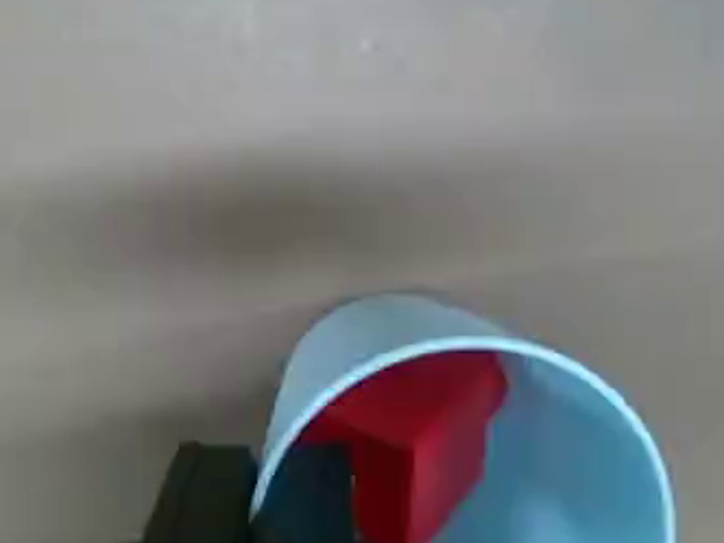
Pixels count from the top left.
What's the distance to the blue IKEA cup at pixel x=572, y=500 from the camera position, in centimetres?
Roughly 17.4 centimetres.
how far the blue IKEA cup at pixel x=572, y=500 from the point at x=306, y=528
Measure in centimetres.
7.4 centimetres or so.
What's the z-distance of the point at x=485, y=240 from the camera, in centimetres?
The camera is 22.4 centimetres from the point at x=485, y=240.
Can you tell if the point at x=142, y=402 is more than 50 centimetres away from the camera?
No
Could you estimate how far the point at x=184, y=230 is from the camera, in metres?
Roughly 0.218 metres.
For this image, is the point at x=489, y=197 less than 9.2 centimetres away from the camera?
No
